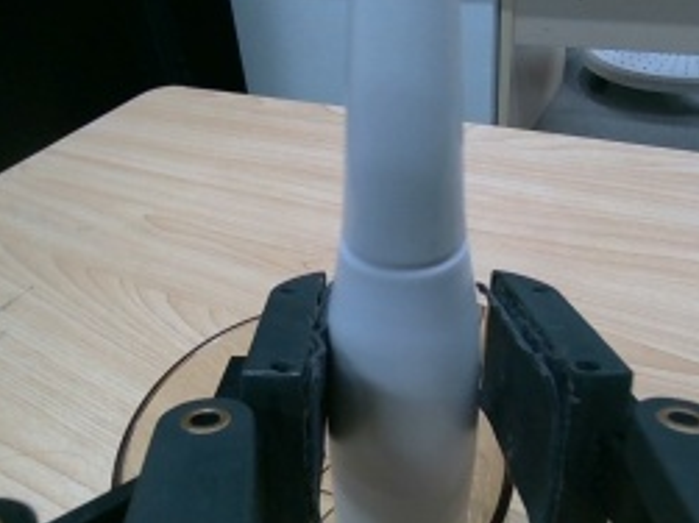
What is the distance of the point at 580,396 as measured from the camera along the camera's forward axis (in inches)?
2.80

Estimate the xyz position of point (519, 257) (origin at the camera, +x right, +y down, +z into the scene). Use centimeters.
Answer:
(8.8, -0.2, 31.1)

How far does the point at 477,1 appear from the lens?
1.287 meters

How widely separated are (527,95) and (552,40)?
24.6cm

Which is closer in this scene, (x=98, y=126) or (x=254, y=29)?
(x=98, y=126)

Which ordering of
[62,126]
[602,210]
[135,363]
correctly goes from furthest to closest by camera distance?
1. [62,126]
2. [602,210]
3. [135,363]

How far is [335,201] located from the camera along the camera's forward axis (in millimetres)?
376

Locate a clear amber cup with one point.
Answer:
(165, 401)

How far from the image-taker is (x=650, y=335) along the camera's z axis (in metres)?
0.258

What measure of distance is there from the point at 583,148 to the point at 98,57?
1.275m

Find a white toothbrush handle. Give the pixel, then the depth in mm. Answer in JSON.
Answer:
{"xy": [402, 229], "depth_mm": 81}

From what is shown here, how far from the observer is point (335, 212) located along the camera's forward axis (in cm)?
36.6

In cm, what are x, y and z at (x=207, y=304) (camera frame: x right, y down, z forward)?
(-7.2, 2.2, 31.0)

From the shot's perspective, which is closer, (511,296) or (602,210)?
(511,296)

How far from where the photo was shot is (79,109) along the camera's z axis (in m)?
1.374

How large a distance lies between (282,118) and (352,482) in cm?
41.7

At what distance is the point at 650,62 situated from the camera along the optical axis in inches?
63.47

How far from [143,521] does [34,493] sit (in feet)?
0.707

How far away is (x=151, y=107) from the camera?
53.7 cm
